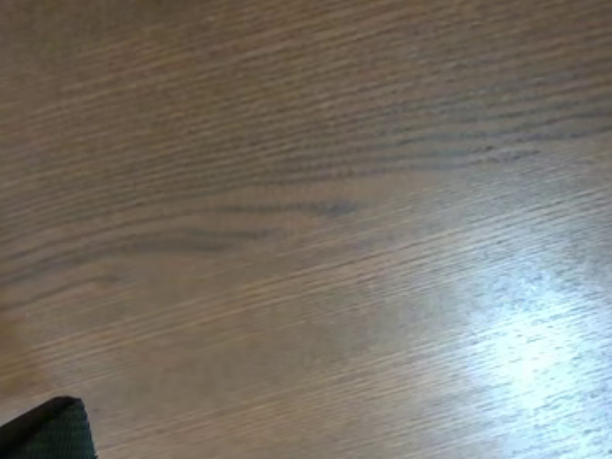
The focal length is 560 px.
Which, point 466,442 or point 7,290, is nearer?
point 7,290

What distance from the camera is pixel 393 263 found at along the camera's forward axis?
230mm

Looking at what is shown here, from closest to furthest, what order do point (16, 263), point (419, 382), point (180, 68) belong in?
point (180, 68), point (16, 263), point (419, 382)

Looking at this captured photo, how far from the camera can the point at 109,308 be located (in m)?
0.233

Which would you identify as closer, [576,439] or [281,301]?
[281,301]

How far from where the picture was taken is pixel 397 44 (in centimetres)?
20.2

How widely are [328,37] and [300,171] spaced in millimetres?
51

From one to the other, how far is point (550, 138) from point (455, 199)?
0.146ft

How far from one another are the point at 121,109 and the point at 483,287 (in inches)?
6.33

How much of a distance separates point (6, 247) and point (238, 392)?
11.0 cm

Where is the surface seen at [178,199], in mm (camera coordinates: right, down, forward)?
(-48, -12, 219)

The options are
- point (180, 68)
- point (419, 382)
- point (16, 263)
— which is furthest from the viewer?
point (419, 382)

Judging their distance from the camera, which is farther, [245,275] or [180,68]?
[245,275]

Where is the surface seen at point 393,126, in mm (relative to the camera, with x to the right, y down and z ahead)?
(34, -39, 212)

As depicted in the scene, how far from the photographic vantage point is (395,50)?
20.3 cm

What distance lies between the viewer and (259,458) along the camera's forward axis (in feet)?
0.857

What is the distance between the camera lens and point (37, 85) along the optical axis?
204 mm

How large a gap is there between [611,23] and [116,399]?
0.827 feet

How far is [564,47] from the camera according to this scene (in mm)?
203

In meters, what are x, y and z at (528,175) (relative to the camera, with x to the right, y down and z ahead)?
(0.090, -0.022, 0.220)

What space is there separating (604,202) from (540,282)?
1.68 inches

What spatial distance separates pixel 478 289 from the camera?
236 mm

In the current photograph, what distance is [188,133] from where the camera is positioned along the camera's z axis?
21.1 centimetres
